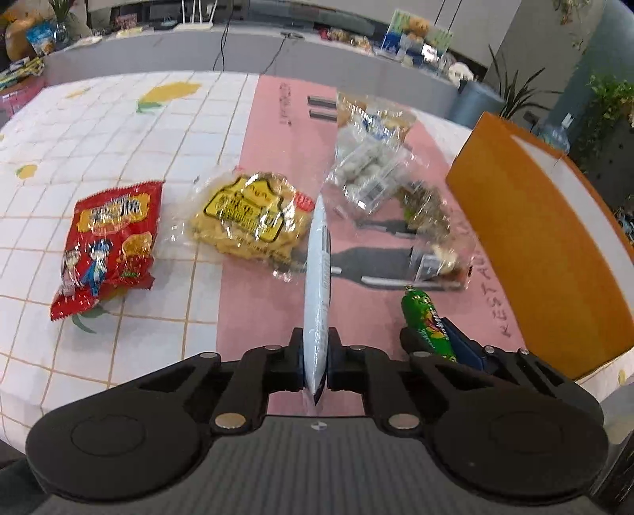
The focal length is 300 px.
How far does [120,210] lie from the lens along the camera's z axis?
18.0 cm

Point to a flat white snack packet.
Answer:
[318,277]

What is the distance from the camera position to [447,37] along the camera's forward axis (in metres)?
1.193

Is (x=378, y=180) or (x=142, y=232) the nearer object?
(x=142, y=232)

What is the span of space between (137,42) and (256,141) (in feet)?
4.527

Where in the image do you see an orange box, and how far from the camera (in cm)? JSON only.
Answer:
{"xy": [547, 254], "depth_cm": 20.6}

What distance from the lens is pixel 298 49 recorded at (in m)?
1.109

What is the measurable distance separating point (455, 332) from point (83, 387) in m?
0.244

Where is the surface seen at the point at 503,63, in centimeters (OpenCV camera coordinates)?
(118.1, -128.7, 126.6)

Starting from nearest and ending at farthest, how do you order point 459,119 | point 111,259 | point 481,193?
point 111,259 → point 481,193 → point 459,119

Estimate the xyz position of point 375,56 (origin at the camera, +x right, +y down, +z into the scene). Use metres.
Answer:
(0.280, -1.017, 1.158)

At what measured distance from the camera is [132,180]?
0.234 meters

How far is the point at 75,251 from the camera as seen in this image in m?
0.151

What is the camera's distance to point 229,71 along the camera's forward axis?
1.161 metres

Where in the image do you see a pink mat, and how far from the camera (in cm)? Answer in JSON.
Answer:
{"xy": [262, 317], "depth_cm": 19.1}

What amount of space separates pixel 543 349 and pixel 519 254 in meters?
0.095

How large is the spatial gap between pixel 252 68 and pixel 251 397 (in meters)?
1.503

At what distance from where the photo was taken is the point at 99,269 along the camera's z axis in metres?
0.151

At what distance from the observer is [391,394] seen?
6.8 cm

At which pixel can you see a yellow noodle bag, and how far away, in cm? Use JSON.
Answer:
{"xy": [250, 218], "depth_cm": 20.0}

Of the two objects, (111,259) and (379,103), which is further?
(379,103)

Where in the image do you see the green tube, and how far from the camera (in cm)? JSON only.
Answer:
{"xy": [426, 323], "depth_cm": 18.1}

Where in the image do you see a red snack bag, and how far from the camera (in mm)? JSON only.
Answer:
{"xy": [107, 242], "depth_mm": 162}
